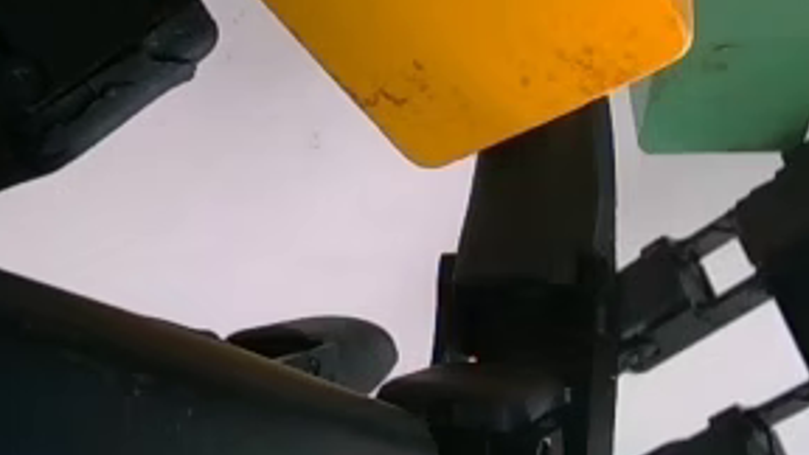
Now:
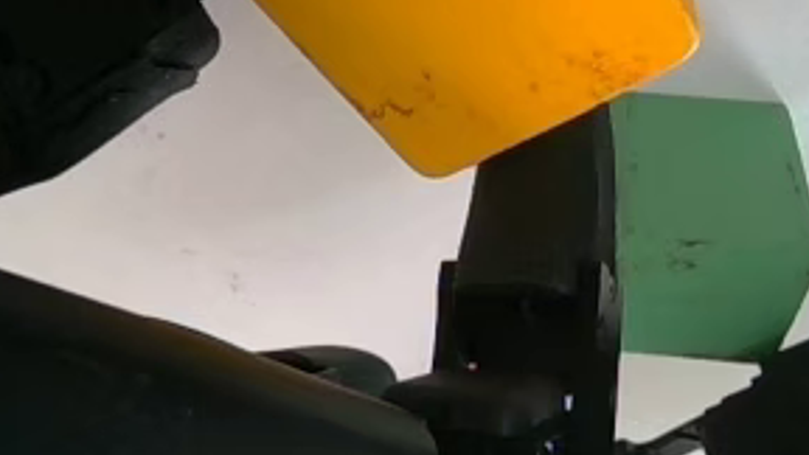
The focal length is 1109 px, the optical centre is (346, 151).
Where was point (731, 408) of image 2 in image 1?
[759, 198]
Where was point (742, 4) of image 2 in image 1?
out of view
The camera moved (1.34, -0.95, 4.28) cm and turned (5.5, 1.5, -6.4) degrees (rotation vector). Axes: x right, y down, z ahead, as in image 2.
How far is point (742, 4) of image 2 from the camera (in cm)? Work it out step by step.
Same point in image 1: out of view, so can't triangulate
Depth ≈ 26.7 cm
